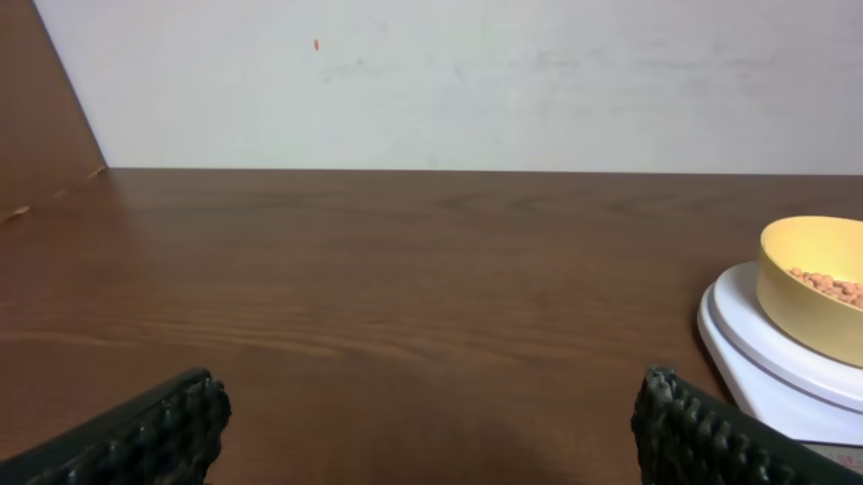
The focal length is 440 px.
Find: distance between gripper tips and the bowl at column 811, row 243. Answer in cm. 35.3 cm
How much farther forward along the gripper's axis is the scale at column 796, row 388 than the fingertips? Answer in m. 0.125 m
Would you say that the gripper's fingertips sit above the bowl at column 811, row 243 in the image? No
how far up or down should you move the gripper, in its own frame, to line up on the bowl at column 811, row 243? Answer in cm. Down: 6.6 cm
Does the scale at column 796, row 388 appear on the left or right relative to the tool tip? Right
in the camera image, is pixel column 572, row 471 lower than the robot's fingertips Yes
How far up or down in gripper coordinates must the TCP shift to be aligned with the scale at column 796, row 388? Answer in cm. Down: 12.1 cm
